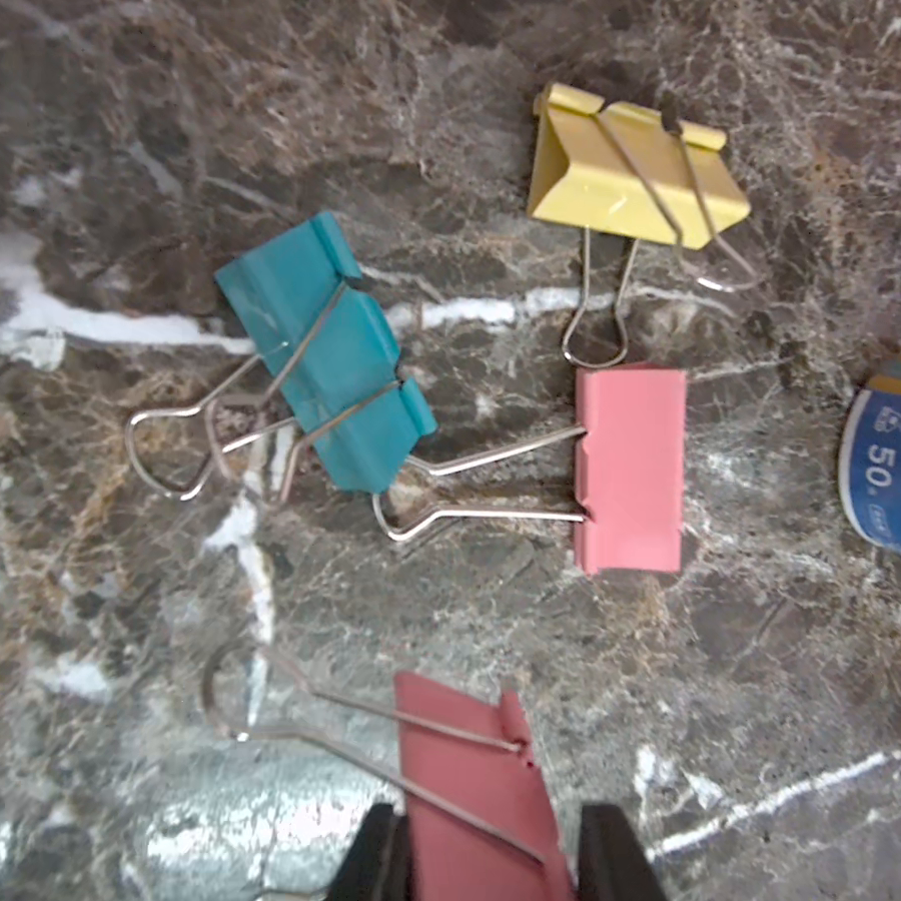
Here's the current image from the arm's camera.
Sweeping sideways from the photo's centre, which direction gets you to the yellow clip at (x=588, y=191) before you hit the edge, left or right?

Right.

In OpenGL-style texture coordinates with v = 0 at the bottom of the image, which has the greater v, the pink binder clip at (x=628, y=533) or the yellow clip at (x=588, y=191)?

The yellow clip.

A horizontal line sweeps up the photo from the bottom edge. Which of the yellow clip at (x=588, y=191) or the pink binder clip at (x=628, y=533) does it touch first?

The pink binder clip.

